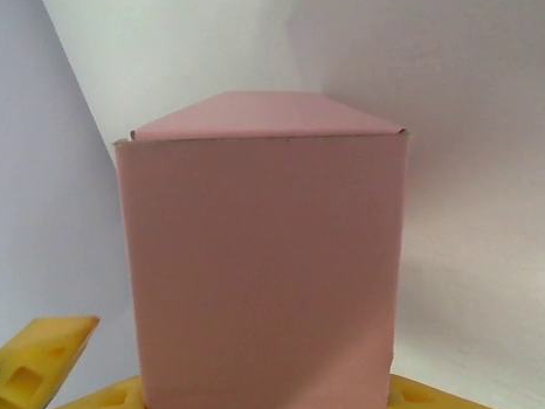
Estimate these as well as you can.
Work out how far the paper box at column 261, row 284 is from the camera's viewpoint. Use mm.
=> Its depth is about 69 mm.
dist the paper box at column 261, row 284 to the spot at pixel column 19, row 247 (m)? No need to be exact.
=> My estimate is 0.67 m.
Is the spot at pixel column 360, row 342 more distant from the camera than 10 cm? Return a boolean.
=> false
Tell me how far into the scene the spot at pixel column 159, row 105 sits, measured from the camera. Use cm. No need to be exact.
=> Roughly 38 cm.
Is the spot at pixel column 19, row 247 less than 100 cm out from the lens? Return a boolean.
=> true
